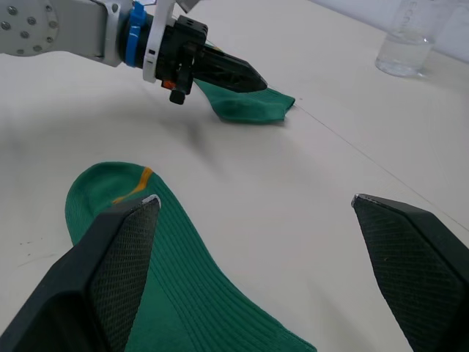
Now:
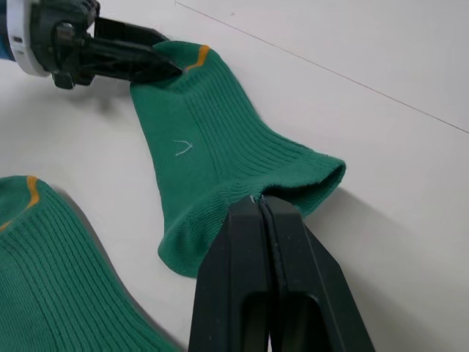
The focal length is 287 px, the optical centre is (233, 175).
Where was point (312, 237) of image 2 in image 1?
on the gripper
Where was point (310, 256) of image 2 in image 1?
on the gripper
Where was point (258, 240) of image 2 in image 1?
on the gripper
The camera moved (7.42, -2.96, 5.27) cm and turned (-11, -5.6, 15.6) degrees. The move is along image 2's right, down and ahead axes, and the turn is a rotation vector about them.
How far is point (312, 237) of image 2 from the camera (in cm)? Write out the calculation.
Match in image 1: it moves with the camera, so can't triangulate
Estimated depth ≈ 7.0 cm
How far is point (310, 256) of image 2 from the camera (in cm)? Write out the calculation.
Match in image 1: it moves with the camera, so can't triangulate
Estimated depth ≈ 6.4 cm
